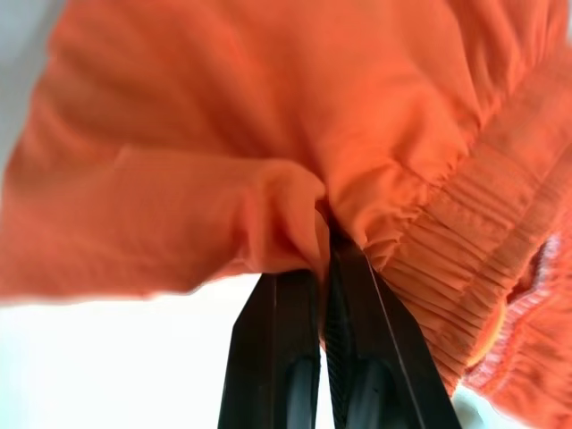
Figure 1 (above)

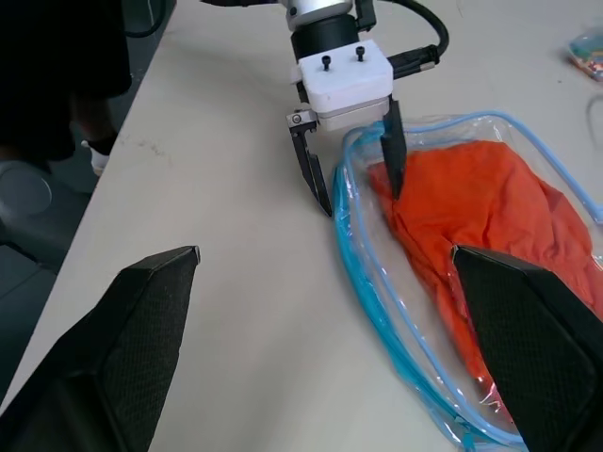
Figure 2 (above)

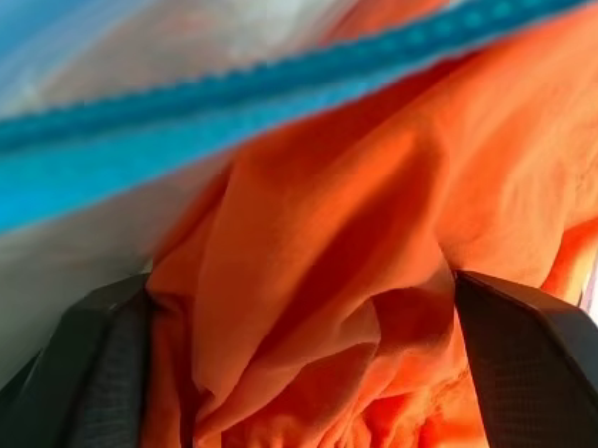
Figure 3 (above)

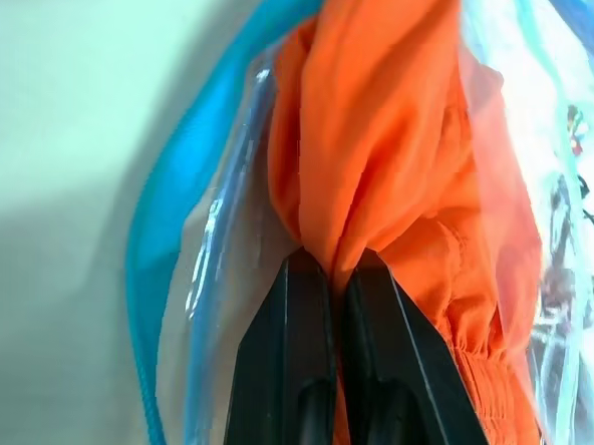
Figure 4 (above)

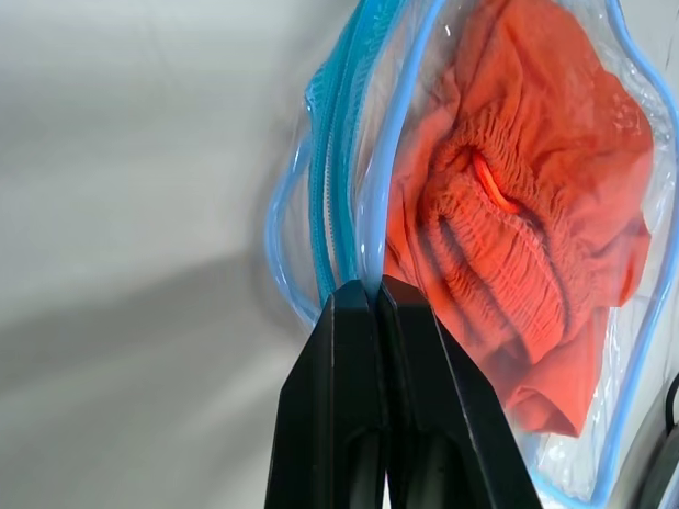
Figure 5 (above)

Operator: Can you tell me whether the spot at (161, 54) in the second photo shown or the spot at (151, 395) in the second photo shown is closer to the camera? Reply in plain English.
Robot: Of the spot at (161, 54) in the second photo shown and the spot at (151, 395) in the second photo shown, the one in front from the camera's view is the spot at (151, 395) in the second photo shown.
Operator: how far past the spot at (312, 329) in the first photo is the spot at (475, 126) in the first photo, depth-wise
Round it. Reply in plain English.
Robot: The spot at (475, 126) in the first photo is more remote from the camera than the spot at (312, 329) in the first photo by 4 centimeters.
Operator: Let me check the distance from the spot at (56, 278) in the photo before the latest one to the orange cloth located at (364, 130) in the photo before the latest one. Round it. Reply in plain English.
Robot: The spot at (56, 278) in the photo before the latest one and the orange cloth located at (364, 130) in the photo before the latest one sit about 7 centimeters from each other.
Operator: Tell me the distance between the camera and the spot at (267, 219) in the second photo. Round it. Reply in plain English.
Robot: The range from the camera to the spot at (267, 219) in the second photo is 30 centimeters.
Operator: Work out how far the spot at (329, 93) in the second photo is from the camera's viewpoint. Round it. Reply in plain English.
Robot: Seen from the camera, the spot at (329, 93) in the second photo lies at a depth of 20 centimeters.
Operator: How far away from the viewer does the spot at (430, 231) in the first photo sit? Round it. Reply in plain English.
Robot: In camera coordinates, the spot at (430, 231) in the first photo has a depth of 10 centimeters.
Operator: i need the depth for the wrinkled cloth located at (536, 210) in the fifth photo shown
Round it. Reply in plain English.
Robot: From the lens, the wrinkled cloth located at (536, 210) in the fifth photo shown is about 15 centimeters away.
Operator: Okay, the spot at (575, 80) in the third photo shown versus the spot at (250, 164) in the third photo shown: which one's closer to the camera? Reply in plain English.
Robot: Comparing the spot at (575, 80) in the third photo shown with the spot at (250, 164) in the third photo shown, the nearer to the camera is the spot at (250, 164) in the third photo shown.
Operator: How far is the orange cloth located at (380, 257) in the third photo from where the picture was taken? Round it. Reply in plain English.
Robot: Measured from the camera, the orange cloth located at (380, 257) in the third photo is 8 centimeters away.
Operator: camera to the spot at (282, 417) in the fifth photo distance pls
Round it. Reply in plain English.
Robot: The scene depth at the spot at (282, 417) in the fifth photo is 6 centimeters.
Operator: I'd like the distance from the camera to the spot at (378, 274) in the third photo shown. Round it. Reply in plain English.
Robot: By my estimate, the spot at (378, 274) in the third photo shown is 8 centimeters from the camera.
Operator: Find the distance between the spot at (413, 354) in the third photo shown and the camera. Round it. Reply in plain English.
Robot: Relative to the camera, the spot at (413, 354) in the third photo shown sits at a depth of 10 centimeters.
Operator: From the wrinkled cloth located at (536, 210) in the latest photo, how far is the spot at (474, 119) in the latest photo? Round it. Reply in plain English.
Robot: As the crow flies, the wrinkled cloth located at (536, 210) in the latest photo to the spot at (474, 119) in the latest photo is 4 centimeters.
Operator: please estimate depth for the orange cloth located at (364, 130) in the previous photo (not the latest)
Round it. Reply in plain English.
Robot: From the lens, the orange cloth located at (364, 130) in the previous photo (not the latest) is about 8 centimeters away.
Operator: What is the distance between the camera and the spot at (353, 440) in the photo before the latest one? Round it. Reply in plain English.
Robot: Relative to the camera, the spot at (353, 440) in the photo before the latest one sits at a depth of 7 centimeters.
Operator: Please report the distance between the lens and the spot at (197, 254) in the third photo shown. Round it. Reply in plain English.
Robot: The spot at (197, 254) in the third photo shown lies at roughly 8 centimeters from the camera.
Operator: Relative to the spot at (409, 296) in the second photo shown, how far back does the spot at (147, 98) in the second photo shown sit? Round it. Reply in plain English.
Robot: Relative to the camera, the spot at (147, 98) in the second photo shown is deeper than the spot at (409, 296) in the second photo shown by 9 centimeters.
